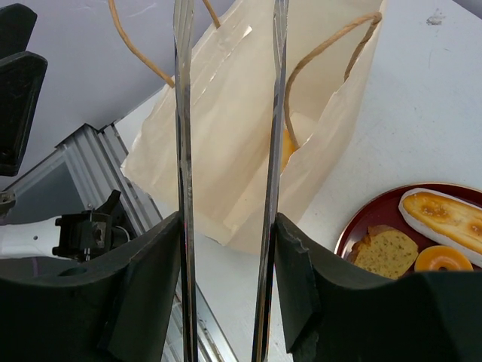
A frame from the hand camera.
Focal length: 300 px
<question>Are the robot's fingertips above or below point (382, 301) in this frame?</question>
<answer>Above.</answer>
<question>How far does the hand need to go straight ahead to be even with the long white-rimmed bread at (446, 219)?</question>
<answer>14.7 cm.</answer>
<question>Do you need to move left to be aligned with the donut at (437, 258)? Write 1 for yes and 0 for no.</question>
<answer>0</answer>
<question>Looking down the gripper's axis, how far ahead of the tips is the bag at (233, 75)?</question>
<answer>23.8 cm.</answer>
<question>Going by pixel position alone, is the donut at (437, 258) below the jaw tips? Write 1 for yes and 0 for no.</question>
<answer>1.</answer>
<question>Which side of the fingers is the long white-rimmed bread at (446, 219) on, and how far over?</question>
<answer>Right by 29.9 cm.</answer>
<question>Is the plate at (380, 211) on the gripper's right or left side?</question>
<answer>Right.</answer>
